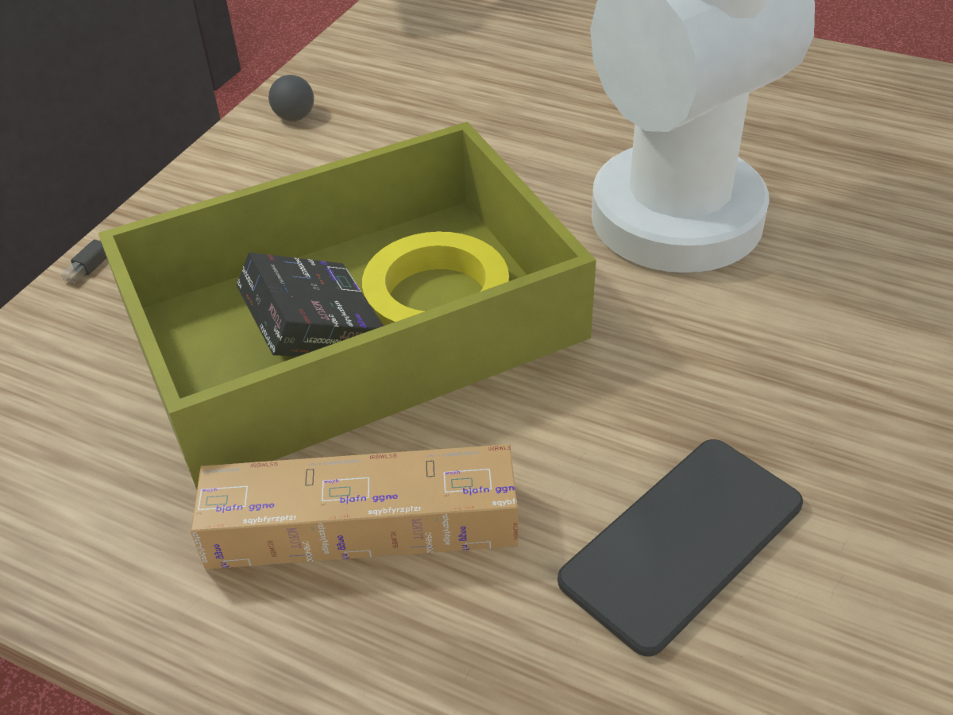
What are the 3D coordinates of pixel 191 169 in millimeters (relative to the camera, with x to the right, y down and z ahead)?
(-257, -170, 943)

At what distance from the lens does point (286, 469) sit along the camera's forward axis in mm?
641

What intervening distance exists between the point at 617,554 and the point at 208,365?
330 millimetres

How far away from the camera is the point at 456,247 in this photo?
810 mm

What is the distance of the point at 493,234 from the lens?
85.7cm

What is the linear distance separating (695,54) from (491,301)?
0.685ft

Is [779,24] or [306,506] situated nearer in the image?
[306,506]

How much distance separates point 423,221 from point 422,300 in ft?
0.327

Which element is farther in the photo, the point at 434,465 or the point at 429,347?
the point at 429,347

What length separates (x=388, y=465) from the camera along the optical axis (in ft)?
2.101

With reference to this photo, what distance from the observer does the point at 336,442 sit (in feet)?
2.325

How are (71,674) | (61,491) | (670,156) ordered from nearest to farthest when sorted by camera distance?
(71,674), (61,491), (670,156)

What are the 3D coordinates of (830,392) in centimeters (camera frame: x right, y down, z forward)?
(24.6, 2.5, 72.7)

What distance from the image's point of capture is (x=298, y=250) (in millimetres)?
841

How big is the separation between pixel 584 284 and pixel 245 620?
0.318 metres

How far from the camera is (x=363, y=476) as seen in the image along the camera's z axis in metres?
0.635

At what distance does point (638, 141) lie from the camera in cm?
80.0
